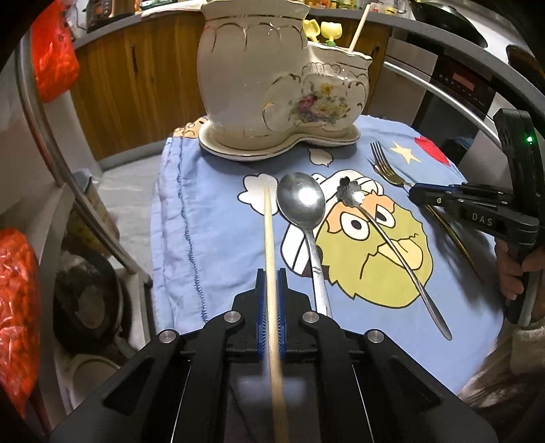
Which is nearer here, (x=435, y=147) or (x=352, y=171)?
(x=352, y=171)

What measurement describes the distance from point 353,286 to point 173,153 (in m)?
0.20

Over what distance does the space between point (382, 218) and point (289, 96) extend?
0.429 ft

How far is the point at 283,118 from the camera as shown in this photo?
15.9 centimetres

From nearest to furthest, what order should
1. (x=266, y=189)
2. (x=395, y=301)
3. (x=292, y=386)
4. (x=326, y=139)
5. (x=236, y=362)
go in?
(x=236, y=362)
(x=292, y=386)
(x=395, y=301)
(x=266, y=189)
(x=326, y=139)

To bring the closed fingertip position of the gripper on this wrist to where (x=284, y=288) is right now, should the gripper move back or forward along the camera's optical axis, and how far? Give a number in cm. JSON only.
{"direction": "back", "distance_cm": 3.0}

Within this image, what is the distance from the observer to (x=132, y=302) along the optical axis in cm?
44.5

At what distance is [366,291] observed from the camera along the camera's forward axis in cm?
12.9

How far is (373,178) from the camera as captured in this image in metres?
0.21

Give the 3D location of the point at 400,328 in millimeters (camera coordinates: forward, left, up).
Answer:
(112, -88, -72)

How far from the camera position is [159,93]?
2.378 ft

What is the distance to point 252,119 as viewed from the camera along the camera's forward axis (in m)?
0.15

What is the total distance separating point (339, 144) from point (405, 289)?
0.509ft

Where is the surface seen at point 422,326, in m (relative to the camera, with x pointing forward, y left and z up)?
(0.112, -0.111, -0.075)

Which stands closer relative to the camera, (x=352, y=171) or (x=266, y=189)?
(x=266, y=189)

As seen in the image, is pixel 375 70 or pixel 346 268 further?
pixel 375 70

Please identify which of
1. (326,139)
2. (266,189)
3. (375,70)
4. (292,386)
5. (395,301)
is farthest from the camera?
(375,70)

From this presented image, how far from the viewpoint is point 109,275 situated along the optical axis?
418 mm

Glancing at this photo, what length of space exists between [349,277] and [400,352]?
0.08 metres

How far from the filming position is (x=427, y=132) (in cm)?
43.7

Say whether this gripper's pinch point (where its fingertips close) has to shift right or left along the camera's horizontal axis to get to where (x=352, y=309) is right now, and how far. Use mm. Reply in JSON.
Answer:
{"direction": "right", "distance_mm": 52}

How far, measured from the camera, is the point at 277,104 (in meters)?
0.14

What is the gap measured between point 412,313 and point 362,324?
45 mm

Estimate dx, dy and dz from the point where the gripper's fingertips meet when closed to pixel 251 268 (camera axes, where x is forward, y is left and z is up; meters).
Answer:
(0.001, 0.013, 0.007)

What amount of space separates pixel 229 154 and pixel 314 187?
76 mm

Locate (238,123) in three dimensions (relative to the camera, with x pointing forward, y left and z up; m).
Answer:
(0.154, 0.028, 0.082)

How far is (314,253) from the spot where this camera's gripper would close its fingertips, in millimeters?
35
